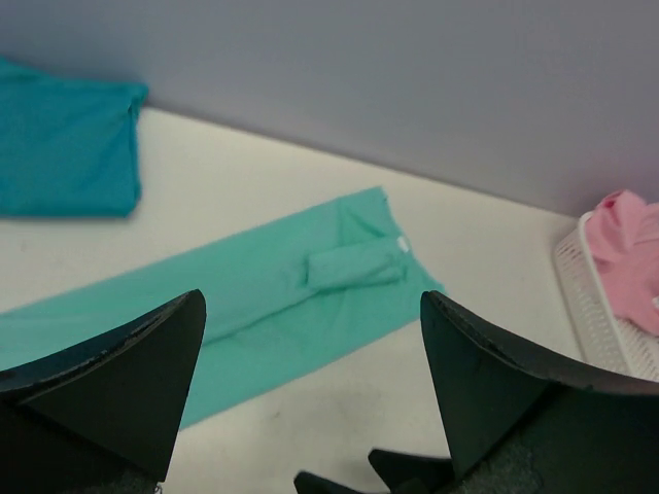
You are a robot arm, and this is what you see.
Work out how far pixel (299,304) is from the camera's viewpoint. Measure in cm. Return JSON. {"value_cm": 54.0}
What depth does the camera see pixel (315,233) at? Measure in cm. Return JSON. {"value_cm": 59.8}
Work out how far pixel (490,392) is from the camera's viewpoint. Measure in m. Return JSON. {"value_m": 0.086}
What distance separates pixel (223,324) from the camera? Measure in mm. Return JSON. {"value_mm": 489}
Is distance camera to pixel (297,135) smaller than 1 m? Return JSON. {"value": true}
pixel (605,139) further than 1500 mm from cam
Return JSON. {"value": false}
